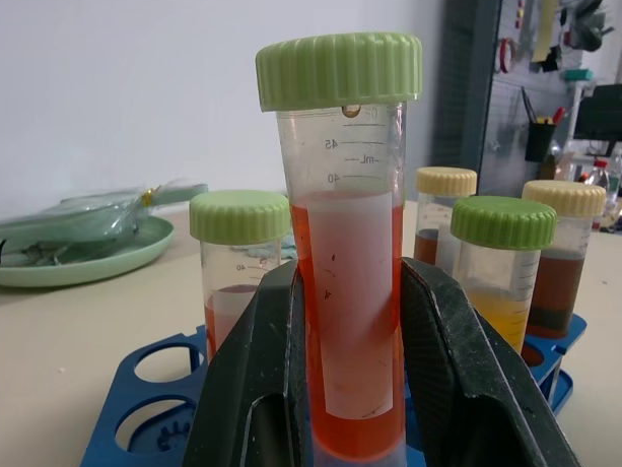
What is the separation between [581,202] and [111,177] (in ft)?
1.770

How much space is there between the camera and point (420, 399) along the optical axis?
0.248 ft

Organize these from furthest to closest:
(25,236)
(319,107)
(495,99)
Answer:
1. (495,99)
2. (25,236)
3. (319,107)

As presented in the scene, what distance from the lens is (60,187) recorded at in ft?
1.637

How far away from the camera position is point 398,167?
85 millimetres

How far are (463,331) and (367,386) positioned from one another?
0.122ft

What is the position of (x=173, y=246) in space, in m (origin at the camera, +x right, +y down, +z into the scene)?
(-0.161, 0.015, 0.468)

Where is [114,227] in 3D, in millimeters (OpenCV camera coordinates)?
(-192, -5, 391)

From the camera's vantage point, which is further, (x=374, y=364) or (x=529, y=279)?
(x=529, y=279)

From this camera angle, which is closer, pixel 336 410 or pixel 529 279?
pixel 336 410

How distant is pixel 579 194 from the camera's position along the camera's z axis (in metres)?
0.177

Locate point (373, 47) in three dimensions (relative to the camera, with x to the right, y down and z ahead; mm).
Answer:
(11, -32, 69)

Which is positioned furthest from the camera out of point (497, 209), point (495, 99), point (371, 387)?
point (495, 99)

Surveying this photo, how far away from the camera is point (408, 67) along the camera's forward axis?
7.4 cm

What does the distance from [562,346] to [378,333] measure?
145mm

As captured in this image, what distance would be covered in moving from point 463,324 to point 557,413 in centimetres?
18.7

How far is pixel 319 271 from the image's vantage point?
0.089 metres

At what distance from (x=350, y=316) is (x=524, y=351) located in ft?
0.477

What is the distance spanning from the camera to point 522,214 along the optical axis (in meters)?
0.127

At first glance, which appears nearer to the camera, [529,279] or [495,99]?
[529,279]

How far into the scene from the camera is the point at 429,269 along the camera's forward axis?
3.59 inches

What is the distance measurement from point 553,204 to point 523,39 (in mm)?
1209

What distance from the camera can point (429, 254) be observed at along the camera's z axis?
0.771 feet
